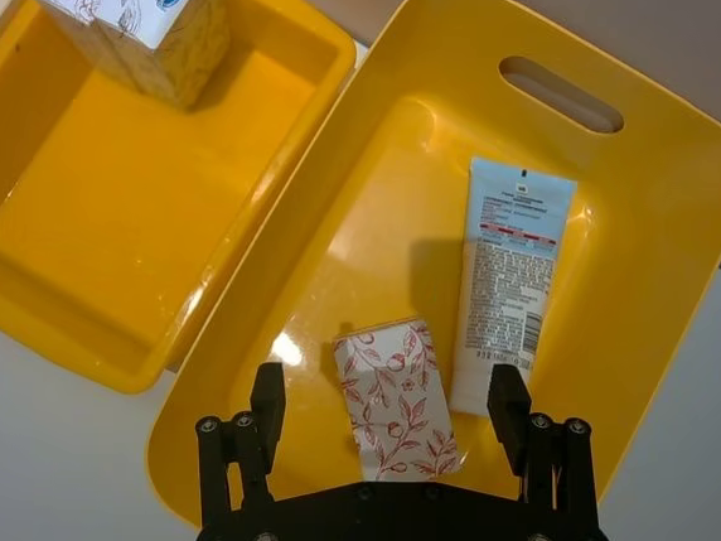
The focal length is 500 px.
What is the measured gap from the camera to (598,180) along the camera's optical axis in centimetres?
33.7

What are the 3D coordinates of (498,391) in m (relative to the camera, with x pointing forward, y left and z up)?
(0.160, -0.045, -0.039)

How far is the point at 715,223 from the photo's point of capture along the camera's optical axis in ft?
0.826

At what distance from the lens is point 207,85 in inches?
13.82

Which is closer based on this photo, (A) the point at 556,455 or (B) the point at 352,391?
(A) the point at 556,455

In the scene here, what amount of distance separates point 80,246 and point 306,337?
0.169 metres

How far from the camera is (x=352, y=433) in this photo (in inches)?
13.65

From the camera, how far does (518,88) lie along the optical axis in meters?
0.306

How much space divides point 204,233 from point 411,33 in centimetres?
18.7

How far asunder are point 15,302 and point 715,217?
14.95 inches

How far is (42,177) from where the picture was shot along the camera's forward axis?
0.340m

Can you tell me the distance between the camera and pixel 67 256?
0.339m

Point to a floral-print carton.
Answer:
(395, 402)

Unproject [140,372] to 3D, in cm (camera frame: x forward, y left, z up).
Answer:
(26.8, 12.1, -5.6)

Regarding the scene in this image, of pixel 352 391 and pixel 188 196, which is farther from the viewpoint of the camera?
pixel 188 196

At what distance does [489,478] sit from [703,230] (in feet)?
0.667

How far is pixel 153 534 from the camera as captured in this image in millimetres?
334

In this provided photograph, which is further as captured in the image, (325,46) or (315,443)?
(315,443)
